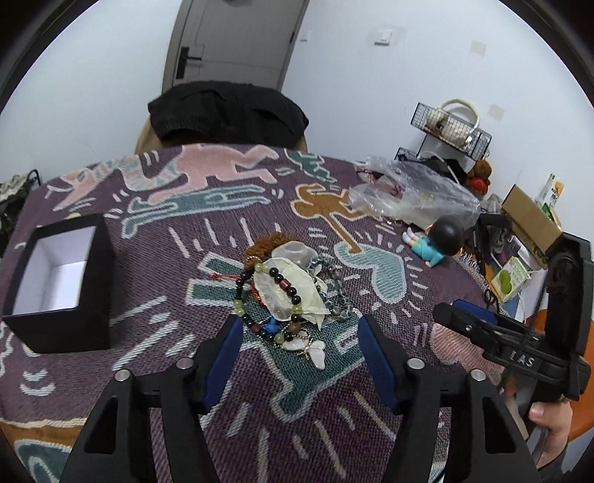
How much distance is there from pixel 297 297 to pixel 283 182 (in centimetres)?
28.7

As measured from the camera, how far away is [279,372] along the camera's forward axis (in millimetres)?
166

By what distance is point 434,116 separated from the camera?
56.3 centimetres

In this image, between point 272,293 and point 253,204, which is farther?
point 253,204

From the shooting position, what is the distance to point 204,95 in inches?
18.46

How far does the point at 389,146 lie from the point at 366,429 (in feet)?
3.41

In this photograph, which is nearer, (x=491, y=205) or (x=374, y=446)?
(x=374, y=446)

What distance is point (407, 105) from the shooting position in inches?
28.92

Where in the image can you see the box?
(59,282)

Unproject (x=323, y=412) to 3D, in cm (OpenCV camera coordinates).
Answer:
(1.9, 11.9, 14.8)

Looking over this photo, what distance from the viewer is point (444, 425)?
14.6 cm

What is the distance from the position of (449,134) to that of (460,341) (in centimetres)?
66.5

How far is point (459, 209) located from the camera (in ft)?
1.14

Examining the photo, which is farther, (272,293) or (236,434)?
(272,293)

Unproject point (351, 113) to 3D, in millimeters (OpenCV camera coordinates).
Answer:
(271, -755, 994)

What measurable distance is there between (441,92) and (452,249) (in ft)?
2.54

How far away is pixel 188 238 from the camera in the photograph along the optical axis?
24.6 cm

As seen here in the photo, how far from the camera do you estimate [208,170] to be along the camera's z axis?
37.4 centimetres
